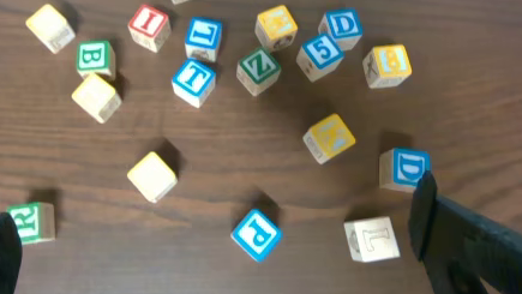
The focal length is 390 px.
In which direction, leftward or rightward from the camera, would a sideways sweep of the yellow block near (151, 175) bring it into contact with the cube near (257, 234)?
Rightward

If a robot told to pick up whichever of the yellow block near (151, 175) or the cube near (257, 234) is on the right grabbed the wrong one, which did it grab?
The yellow block

